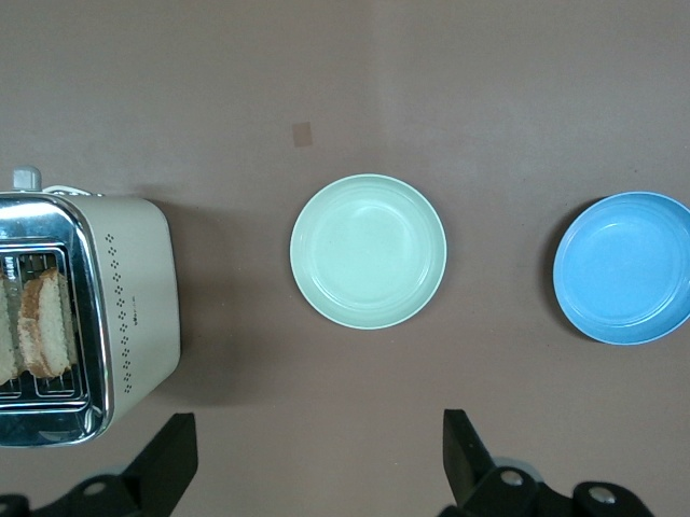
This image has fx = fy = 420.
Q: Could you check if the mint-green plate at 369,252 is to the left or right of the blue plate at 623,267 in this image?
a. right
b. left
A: b. left
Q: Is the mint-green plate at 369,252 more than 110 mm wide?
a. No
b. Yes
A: b. Yes
